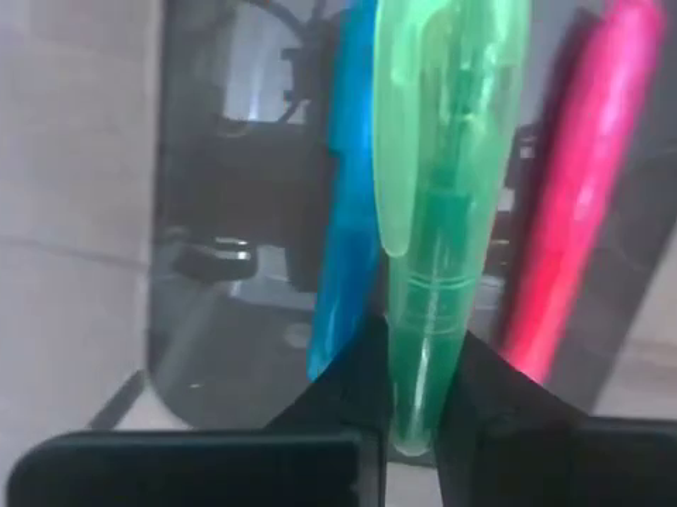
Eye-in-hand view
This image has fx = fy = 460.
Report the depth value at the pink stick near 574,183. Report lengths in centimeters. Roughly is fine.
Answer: 9 cm
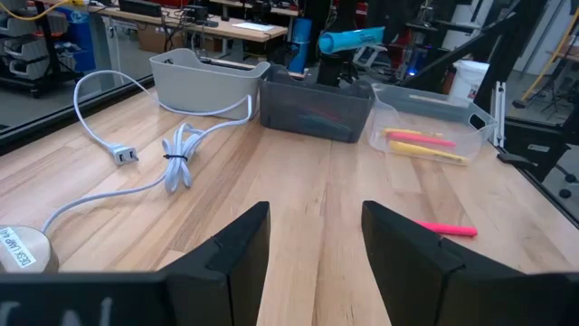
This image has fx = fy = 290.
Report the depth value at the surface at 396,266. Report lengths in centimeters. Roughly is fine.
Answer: 8 cm
